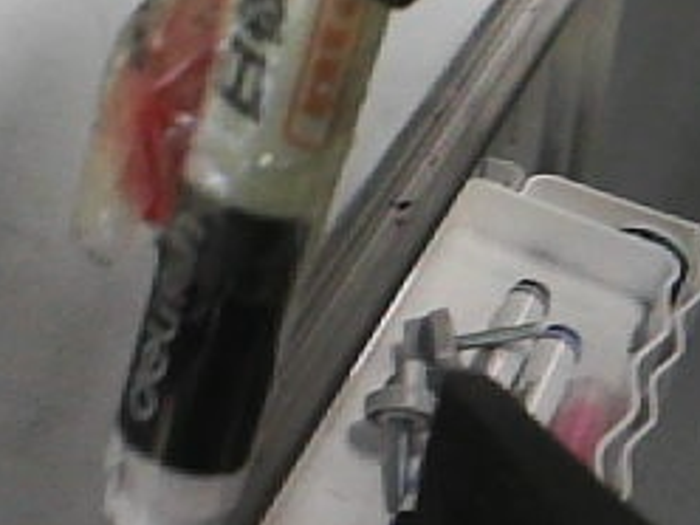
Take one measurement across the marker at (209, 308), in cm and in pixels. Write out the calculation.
Actual size: about 1.2 cm
Edge pixels: (153, 292), (278, 329)
Size in pixels = sqrt((278 - 153)^2 + (329 - 292)^2) = 130 px
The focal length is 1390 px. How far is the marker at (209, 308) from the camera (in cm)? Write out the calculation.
Distance = focal length * actual size / size in pixels = 1390 * 1.2 / 130 = 12.8 cm
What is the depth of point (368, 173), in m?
0.309
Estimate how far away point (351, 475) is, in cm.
44.5
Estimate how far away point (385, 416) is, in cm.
45.2
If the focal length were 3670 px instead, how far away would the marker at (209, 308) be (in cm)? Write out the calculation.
Distance = focal length * actual size / size in pixels = 3670 * 1.2 / 130 = 33.9 cm
